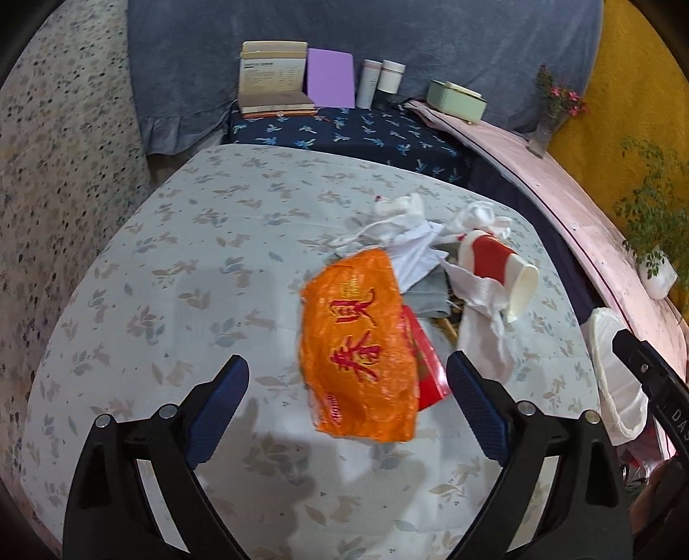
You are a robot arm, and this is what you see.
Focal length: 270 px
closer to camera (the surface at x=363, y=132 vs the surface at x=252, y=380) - the surface at x=252, y=380
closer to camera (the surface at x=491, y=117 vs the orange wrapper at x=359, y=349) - the orange wrapper at x=359, y=349
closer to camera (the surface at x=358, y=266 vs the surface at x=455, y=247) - the surface at x=358, y=266
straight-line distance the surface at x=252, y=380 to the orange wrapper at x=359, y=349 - 0.088 m
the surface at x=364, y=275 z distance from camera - 0.200 m
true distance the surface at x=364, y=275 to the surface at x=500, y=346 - 0.127 m
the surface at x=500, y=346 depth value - 0.186 m
